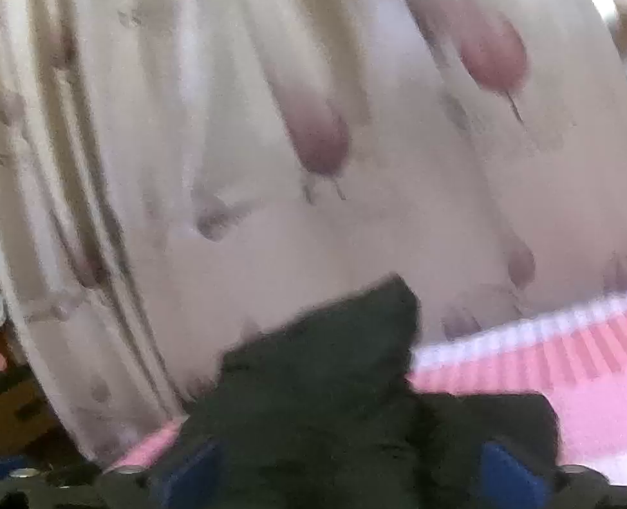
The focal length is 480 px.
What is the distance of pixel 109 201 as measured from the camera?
35.15 inches

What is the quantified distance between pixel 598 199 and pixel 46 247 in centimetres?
119.4

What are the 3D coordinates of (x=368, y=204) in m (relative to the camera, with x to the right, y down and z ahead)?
(0.079, -0.073, 0.699)

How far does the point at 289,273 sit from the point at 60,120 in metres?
0.637

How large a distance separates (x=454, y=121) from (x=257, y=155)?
338mm

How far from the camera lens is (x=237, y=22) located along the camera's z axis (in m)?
0.727

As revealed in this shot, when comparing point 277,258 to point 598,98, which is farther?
point 277,258

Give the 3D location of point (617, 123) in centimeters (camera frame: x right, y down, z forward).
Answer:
(39.1, -19.2, 53.0)

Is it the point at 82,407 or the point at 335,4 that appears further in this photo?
the point at 82,407

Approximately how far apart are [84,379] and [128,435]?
18.8 centimetres

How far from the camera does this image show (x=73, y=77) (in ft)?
2.924

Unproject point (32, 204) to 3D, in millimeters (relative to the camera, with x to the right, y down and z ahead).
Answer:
(-737, -158, 1110)

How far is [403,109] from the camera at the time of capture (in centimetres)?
64.7

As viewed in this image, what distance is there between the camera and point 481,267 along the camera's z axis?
0.672 metres

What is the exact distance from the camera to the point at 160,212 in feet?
2.907

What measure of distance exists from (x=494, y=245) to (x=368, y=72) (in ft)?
1.002

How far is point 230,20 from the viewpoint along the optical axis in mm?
742

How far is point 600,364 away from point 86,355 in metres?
1.154

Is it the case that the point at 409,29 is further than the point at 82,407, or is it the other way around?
the point at 82,407

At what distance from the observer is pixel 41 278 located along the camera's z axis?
1137 mm

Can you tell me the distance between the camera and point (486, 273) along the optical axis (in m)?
0.670

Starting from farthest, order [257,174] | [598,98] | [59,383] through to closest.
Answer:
1. [59,383]
2. [257,174]
3. [598,98]

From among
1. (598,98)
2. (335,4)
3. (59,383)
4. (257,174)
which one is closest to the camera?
(598,98)
